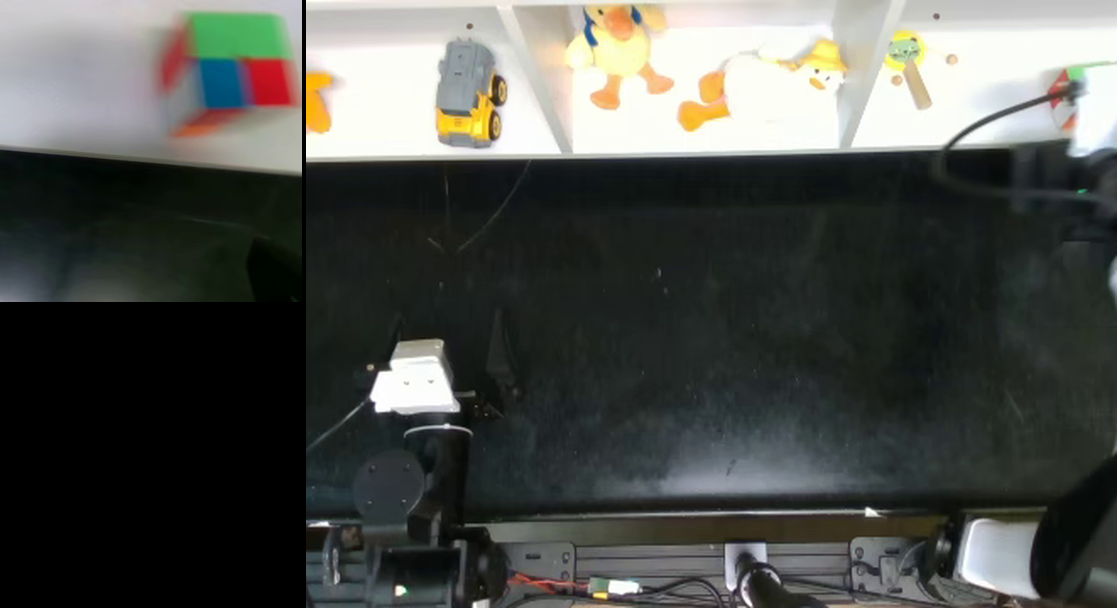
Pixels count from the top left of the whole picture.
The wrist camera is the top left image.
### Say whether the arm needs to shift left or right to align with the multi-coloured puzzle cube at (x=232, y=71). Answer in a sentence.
To bring the tool in line with the multi-coloured puzzle cube at (x=232, y=71), nudge it right.

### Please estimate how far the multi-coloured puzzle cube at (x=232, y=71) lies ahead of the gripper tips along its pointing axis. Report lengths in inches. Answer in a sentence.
Along the tool axis, the multi-coloured puzzle cube at (x=232, y=71) sits beyond the tool tip by 2.5 in.

